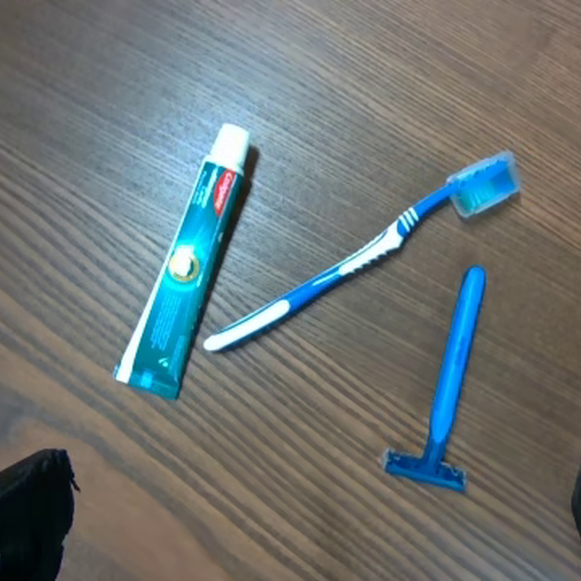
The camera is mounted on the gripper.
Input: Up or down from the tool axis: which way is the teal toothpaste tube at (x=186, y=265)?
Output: down
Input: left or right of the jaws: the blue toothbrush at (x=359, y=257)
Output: right
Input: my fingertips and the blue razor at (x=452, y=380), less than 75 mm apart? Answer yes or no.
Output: No.
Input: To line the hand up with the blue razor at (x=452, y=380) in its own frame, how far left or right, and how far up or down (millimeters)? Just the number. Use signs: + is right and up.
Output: [63, -82]
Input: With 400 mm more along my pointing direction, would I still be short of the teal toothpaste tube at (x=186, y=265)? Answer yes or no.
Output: No.
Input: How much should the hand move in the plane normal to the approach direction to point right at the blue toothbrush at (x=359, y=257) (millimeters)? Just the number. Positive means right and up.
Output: [17, -31]
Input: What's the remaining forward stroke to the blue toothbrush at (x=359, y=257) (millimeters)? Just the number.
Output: 181
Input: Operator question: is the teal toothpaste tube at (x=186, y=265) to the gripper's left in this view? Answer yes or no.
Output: Yes.
